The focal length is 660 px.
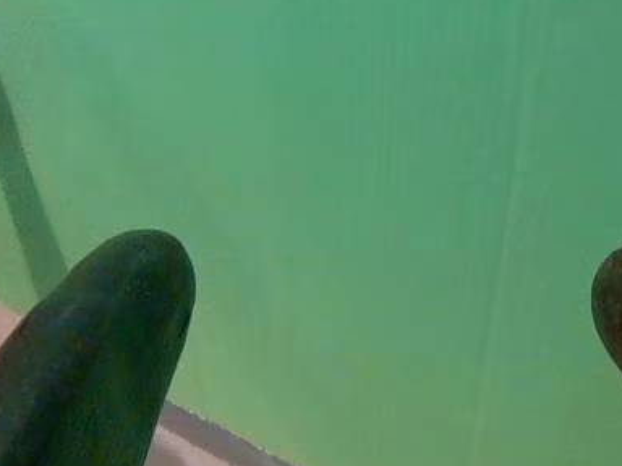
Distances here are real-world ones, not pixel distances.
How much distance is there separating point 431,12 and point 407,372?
12.5 centimetres

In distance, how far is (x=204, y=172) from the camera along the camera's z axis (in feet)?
0.787

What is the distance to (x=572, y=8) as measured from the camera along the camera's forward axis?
0.147m

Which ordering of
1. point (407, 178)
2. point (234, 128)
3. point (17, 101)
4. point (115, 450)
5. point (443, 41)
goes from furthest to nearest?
point (17, 101) → point (234, 128) → point (407, 178) → point (443, 41) → point (115, 450)

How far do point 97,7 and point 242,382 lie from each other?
165 mm

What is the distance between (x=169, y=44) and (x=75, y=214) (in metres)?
0.118

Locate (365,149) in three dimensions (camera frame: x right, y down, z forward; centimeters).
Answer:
(1.6, -2.5, 19.6)

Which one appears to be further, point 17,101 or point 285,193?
point 17,101

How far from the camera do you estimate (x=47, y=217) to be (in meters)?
0.321

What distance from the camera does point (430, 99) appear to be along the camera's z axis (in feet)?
0.581

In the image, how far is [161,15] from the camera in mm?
215

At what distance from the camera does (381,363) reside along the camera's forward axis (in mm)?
236

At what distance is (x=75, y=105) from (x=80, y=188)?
1.64 inches

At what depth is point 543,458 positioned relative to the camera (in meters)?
0.213

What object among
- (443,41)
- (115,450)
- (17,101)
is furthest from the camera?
(17,101)

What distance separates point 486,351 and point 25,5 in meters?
0.212

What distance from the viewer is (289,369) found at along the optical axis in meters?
0.269

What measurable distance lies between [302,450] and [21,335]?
0.242 m

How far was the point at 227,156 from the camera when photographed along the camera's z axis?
0.229 meters

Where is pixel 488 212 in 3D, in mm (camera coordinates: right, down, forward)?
(50, -6, 184)

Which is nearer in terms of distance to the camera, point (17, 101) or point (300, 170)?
point (300, 170)

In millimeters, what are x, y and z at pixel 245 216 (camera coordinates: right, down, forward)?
(-24, -6, 239)
